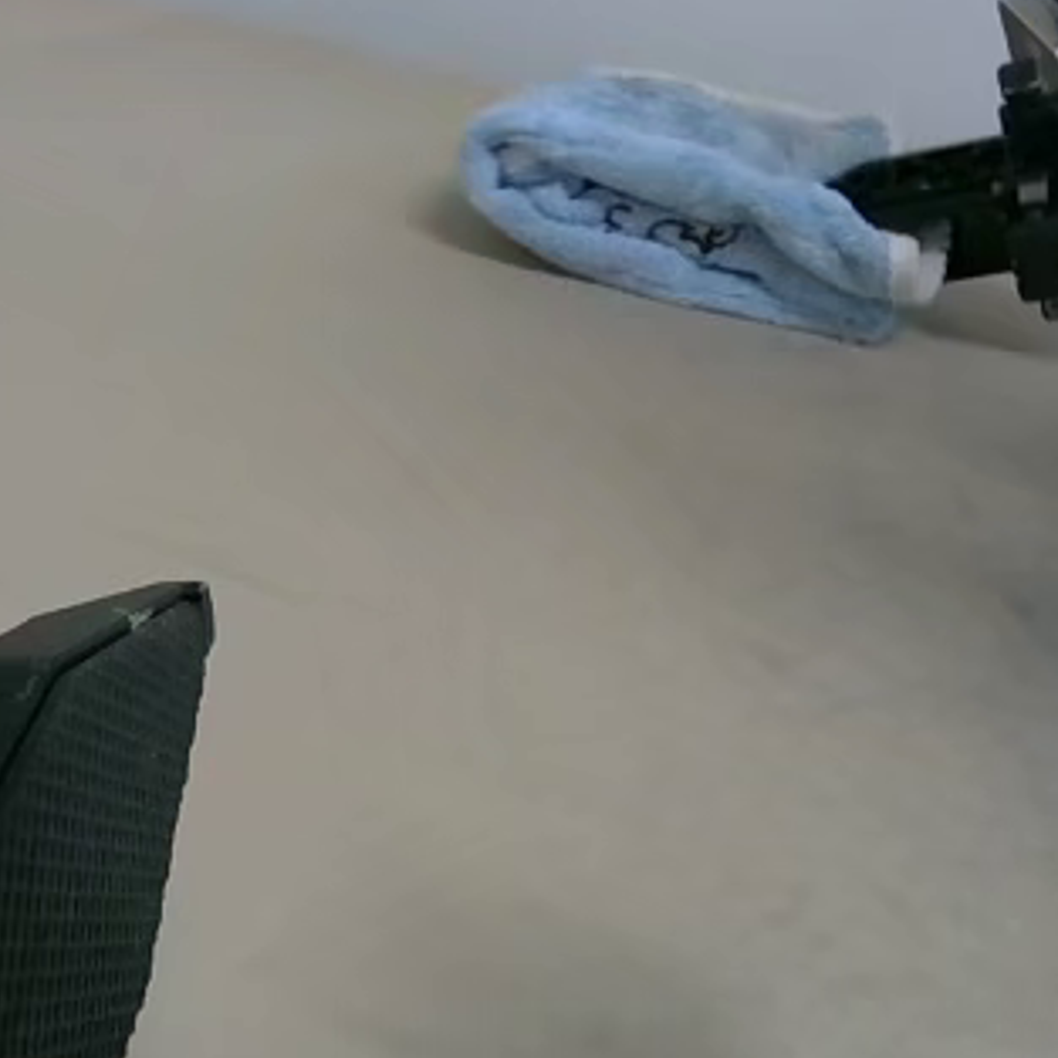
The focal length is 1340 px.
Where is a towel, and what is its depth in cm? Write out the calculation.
Pixel: (654, 184)
Edge pixels: (464, 143), (913, 240)
Size in the image = √((913 − 464)² + (240 − 143)²) = 459 px
True size ≈ 14.0 cm
Distance from the camera = focal length × true size / size in the image = 1340 × 14.0 / 459 = 40.9 cm
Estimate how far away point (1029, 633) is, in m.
0.268
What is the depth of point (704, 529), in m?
0.282
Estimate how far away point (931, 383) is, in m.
0.387
